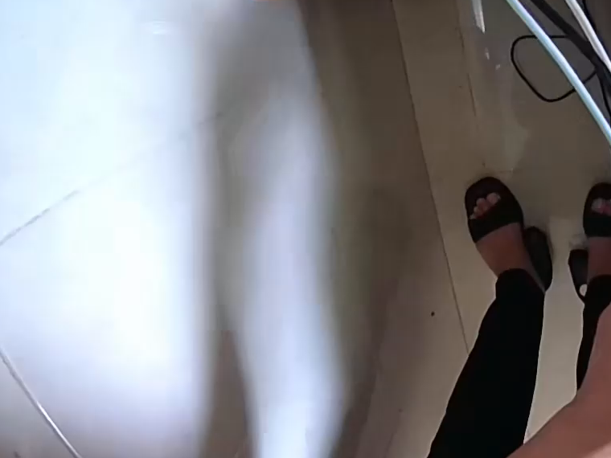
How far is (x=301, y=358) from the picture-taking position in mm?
507

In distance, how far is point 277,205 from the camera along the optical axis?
498 millimetres

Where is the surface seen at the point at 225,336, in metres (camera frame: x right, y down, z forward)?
(-0.071, 0.088, 0.414)

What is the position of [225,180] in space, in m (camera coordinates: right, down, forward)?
(-0.071, -0.042, 0.426)

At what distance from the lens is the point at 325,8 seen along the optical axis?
2.005ft

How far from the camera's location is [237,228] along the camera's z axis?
0.44m

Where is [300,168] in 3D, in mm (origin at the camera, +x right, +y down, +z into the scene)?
(-6, -65, 539)

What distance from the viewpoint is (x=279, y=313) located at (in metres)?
0.48

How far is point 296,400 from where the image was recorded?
1.599ft

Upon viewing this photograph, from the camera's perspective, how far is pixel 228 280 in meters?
0.42

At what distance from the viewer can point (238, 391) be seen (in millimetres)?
416

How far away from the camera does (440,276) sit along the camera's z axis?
1019mm
